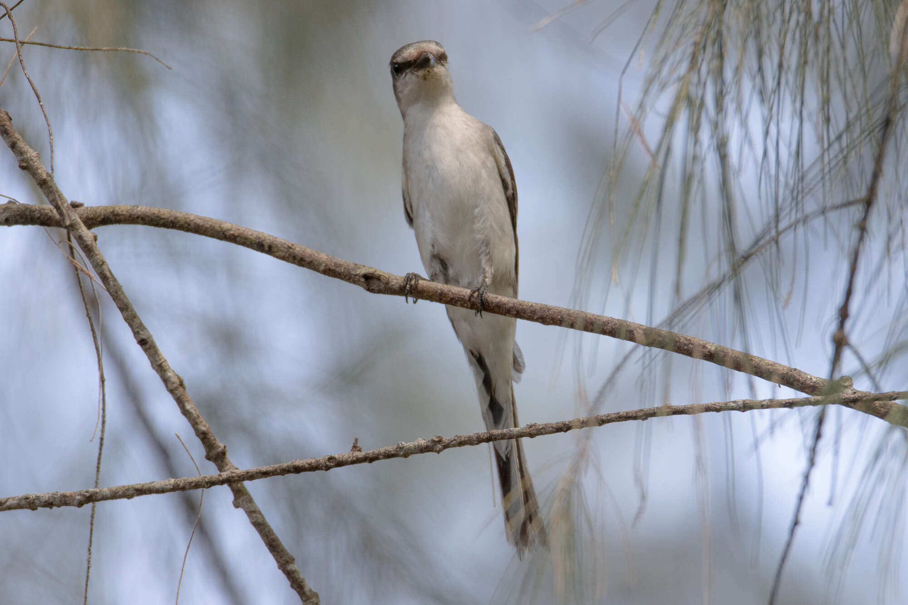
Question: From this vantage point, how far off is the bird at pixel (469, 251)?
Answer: 0.356 meters.

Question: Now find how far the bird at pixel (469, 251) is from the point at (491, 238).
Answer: 0.009 meters.

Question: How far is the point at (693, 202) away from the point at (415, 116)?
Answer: 0.185 meters.

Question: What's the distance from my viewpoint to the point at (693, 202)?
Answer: 0.186 meters.

